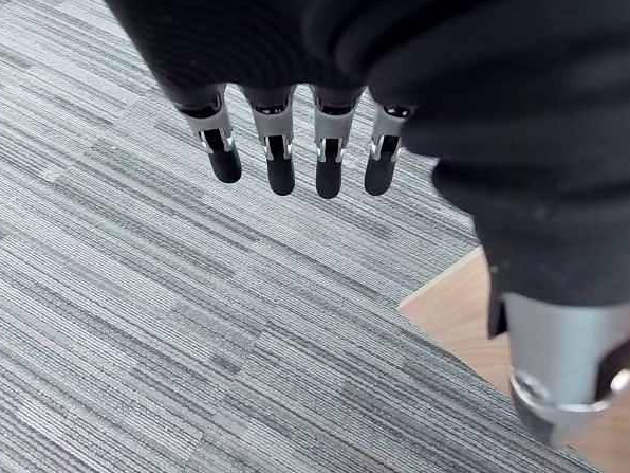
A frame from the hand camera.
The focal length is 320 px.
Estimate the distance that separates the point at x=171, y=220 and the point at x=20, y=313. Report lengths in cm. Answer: Roughly 26.0 cm.
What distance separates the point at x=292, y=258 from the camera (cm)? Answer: Roughly 57.7 cm.
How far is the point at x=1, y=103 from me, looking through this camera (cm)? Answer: Roughly 65.8 cm.
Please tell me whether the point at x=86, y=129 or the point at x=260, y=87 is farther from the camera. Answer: The point at x=86, y=129.
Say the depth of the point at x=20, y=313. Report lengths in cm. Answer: Roughly 49.1 cm.
